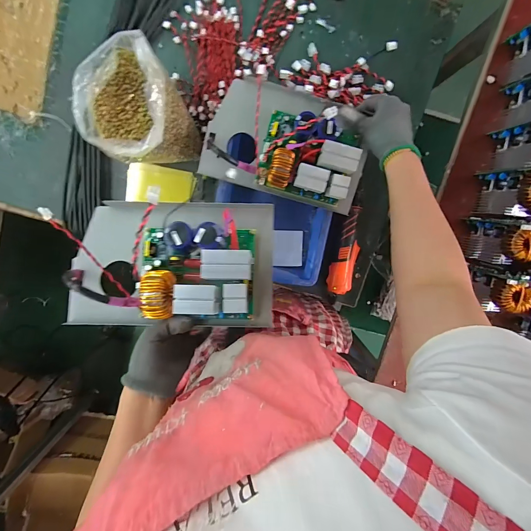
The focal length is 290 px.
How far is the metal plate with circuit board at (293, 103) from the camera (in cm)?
47.3
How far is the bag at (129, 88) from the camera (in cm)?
51.0
